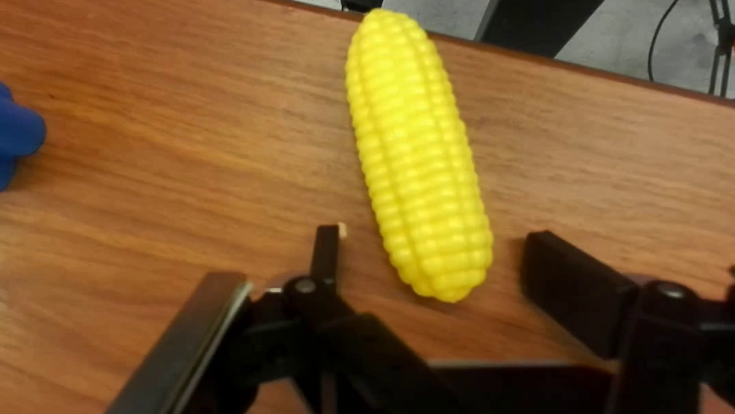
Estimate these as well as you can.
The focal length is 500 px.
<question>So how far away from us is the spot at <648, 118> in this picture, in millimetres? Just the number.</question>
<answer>183</answer>
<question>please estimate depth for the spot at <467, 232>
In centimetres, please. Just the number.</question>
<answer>14.7</answer>
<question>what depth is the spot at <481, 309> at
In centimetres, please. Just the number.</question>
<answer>18.1</answer>
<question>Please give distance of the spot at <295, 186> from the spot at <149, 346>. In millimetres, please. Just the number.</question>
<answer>80</answer>
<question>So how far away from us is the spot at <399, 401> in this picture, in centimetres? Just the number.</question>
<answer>7.8</answer>
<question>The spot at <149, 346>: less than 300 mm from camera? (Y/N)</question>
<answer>Y.</answer>
